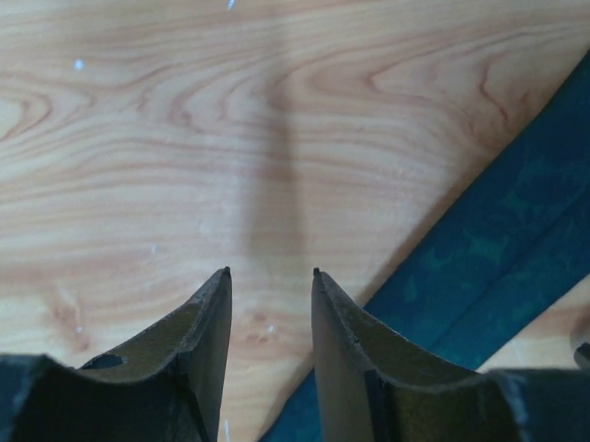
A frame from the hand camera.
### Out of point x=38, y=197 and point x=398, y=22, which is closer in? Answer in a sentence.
Point x=398, y=22 sits closer.

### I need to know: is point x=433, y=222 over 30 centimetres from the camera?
Nope.

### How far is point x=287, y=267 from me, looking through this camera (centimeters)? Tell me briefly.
Around 18.4 centimetres.

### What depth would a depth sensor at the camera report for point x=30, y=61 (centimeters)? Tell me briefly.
Estimated at 16.1 centimetres.

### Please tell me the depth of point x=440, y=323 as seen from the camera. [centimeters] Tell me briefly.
Estimated at 17.6 centimetres.

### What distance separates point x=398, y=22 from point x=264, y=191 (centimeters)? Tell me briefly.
Looks like 7.9 centimetres.

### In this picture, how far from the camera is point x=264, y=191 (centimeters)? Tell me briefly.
Looks like 17.4 centimetres.

